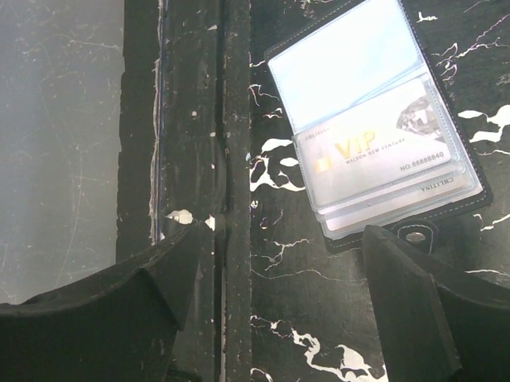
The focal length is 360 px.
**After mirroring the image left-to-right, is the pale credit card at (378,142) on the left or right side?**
left

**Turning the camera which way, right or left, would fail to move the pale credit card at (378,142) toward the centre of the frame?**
left

